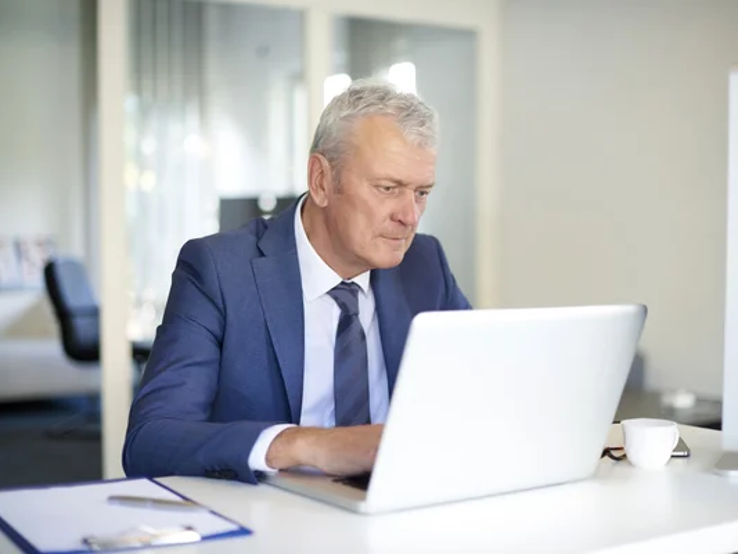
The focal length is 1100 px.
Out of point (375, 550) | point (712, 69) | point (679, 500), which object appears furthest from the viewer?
point (712, 69)

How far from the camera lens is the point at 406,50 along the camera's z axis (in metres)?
5.17

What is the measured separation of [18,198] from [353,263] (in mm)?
4471

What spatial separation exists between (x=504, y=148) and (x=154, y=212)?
182 cm

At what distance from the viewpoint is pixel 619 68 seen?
189 inches

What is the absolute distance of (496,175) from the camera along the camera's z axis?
215 inches

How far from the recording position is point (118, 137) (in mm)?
4479

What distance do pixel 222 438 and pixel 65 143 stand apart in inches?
196

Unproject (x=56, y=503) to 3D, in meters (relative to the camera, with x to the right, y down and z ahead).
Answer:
(-0.40, 0.29, 1.42)

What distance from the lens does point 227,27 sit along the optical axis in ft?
15.5

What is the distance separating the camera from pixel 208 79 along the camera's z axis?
4715 millimetres

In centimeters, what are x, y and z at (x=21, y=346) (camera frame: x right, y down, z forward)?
(-199, 40, 634)

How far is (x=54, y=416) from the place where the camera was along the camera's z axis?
20.9ft

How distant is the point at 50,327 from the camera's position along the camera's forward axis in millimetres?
6521

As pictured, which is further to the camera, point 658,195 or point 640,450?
point 658,195

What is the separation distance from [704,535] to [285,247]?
1.08m

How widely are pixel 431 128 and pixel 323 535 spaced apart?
1.05 meters

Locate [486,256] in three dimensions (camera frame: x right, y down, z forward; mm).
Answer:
(580, -99, 5421)

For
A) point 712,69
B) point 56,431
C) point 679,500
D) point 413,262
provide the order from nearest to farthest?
point 679,500, point 413,262, point 712,69, point 56,431

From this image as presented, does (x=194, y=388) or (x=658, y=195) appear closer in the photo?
(x=194, y=388)

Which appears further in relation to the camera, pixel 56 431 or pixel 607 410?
pixel 56 431

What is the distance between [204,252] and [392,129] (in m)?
0.43

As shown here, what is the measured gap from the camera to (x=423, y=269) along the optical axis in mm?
2414
